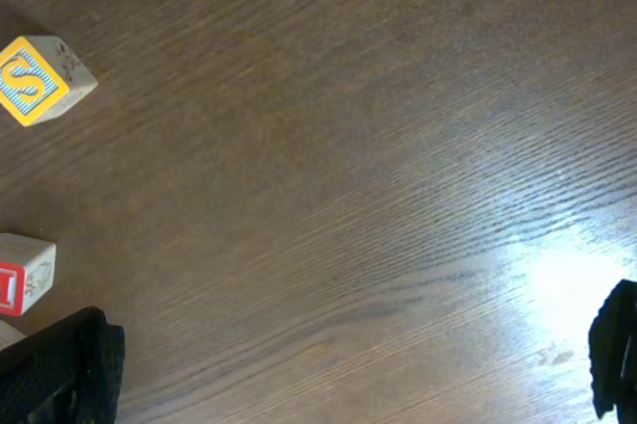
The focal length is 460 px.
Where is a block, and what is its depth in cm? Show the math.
Position in the image: (37, 79)
Edges: (4, 107), (69, 51)
Apparent size = √((69 - 4)² + (107 - 51)²) = 86 px
True size ≈ 3.9 cm
Depth = focal length · true size / apparent size = 460 · 3.9 / 86 = 20.9 cm
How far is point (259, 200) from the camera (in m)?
0.259
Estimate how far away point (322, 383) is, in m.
0.297
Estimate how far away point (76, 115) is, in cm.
24.1
